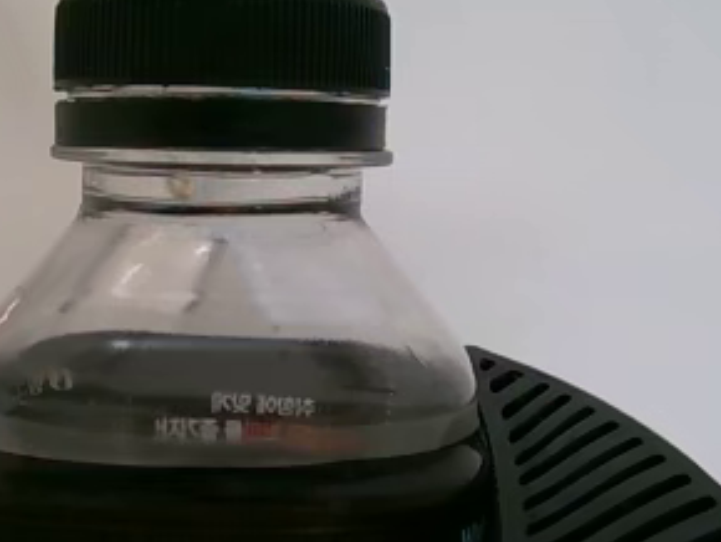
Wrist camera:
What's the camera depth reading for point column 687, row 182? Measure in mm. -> 695
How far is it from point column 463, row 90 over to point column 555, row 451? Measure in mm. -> 593
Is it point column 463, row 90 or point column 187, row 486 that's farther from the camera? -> point column 463, row 90
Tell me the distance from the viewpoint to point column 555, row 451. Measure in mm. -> 104
